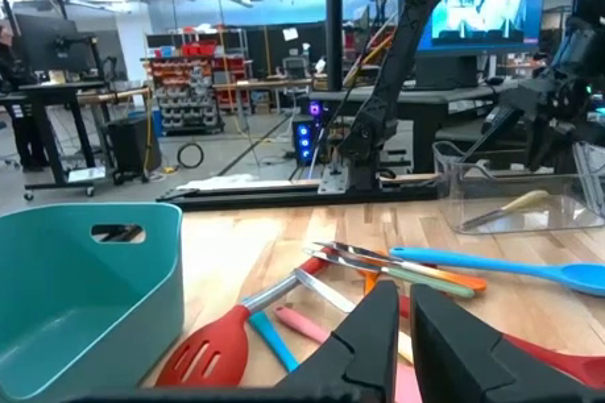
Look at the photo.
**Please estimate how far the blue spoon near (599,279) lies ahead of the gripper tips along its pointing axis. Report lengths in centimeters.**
32.8

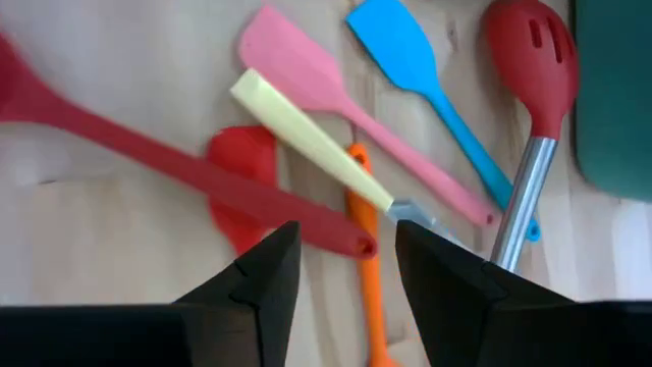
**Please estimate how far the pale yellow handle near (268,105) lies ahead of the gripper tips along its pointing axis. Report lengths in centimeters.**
8.4

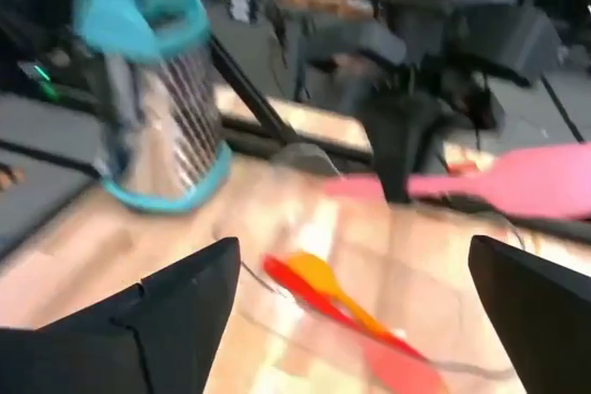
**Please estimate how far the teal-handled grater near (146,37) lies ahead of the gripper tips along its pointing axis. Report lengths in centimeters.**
23.7

